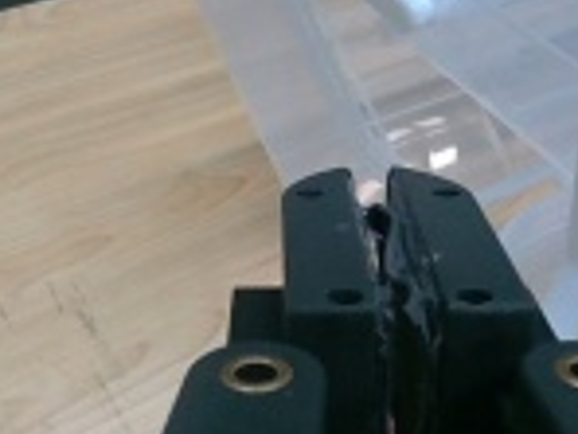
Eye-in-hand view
- From this vantage point, how far off is the spot at (486, 346) (millimeters)? Answer in a sentence.
- Seen from the camera, the spot at (486, 346) lies at a depth of 83 mm.
- How far do you reckon the spot at (99, 334) is from the spot at (48, 170) (millimeters)? Answer in a sentence.
- The spot at (99, 334) and the spot at (48, 170) are 99 mm apart.
- depth from camera for the spot at (99, 334)
Report lengths in millimeters. Answer in a sentence.
- Along the camera's viewing axis, the spot at (99, 334) is 322 mm out.
- What's the depth to the spot at (48, 170) (millimeters)? Answer in a sentence.
- The distance from the camera to the spot at (48, 170) is 385 mm.
